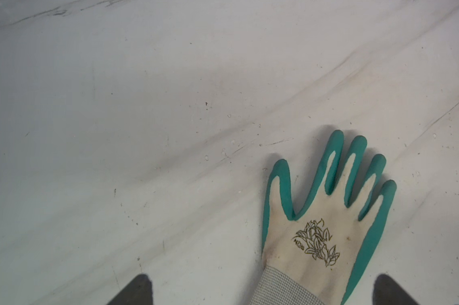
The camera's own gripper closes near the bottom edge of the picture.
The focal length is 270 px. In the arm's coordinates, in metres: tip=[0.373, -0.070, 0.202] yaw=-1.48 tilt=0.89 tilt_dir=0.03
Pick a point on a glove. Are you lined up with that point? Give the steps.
Glove: at (319, 245)
Where the gripper would land if lowered straight down: (252, 275)
Gap right in the picture ≈ 0.064 m
Gap up in the picture ≈ 0.024 m
Picture right, in the arm's axes = (cos(yaw), sin(yaw)) = (cos(-1.48), sin(-1.48)) = (0.091, -0.996)
Picture up, in the arm's axes = (-sin(yaw), cos(yaw)) = (0.996, 0.091)
Move = gap right · picture right + gap up · picture up = 0.064 · (0.091, -0.996) + 0.024 · (0.996, 0.091) = (0.030, -0.062) m
Goal = tip + move = (0.373, -0.070) + (0.030, -0.062) = (0.403, -0.132) m
Distance to move = √(0.030² + (-0.062)²) = 0.069 m
Lined up (within 0.02 m)? 0.069 ≥ 0.02, so no
